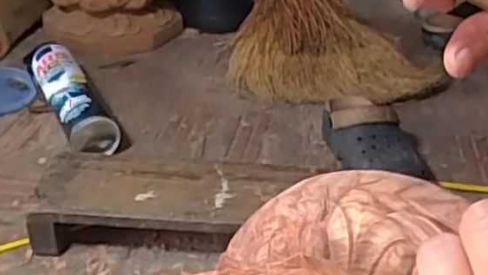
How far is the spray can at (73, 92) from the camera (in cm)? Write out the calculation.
Endpoints: (39, 46), (110, 155)
Physical size ~ 18.7 cm
Size in the image = sqrt((110 - 39)**2 + (155 - 46)**2) = 130 px
Focal length ~ 650 px
Depth = focal length * physical size / size in the image = 650 * 18.7 / 130 = 93.5 cm
